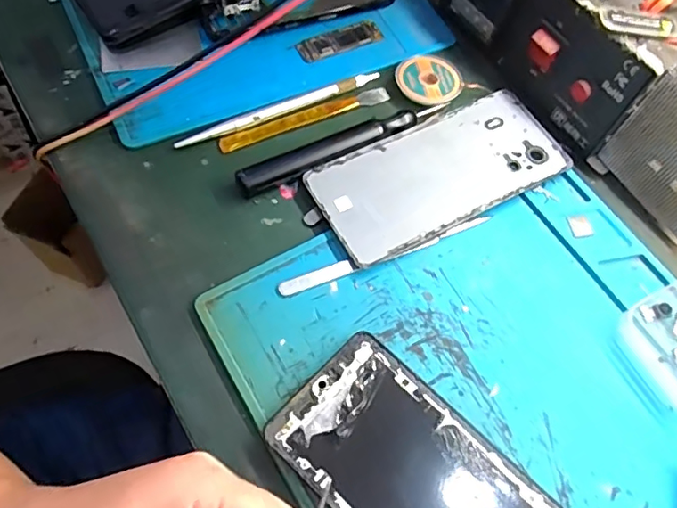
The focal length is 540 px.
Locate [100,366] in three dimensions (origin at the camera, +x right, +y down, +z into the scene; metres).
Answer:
(-0.282, 0.134, 0.644)

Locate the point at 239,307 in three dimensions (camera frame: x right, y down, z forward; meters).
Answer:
(-0.054, 0.029, 0.293)

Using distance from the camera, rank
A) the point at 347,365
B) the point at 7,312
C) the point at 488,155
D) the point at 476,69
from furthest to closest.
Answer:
the point at 7,312
the point at 476,69
the point at 488,155
the point at 347,365

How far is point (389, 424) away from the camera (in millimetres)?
263

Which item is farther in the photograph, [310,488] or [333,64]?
[333,64]

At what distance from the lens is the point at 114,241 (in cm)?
31.0

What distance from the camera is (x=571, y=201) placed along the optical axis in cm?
33.9

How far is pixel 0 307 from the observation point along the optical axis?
1.061 meters

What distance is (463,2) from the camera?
0.361m

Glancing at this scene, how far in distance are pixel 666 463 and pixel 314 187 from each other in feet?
0.779

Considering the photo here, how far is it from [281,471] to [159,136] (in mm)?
214

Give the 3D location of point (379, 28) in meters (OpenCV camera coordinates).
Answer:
(0.030, -0.164, 0.393)

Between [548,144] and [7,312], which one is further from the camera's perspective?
[7,312]

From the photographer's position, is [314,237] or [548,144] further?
[548,144]

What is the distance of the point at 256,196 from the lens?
32.7cm

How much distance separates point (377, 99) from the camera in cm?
37.0

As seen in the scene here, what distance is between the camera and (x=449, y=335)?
29.5 cm

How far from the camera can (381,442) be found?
0.259 m

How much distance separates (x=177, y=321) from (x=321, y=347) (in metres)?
0.080

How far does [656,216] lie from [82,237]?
0.869m

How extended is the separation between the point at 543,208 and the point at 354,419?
0.178m

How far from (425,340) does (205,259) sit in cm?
13.0

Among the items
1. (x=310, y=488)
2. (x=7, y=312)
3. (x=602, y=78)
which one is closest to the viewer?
(x=310, y=488)
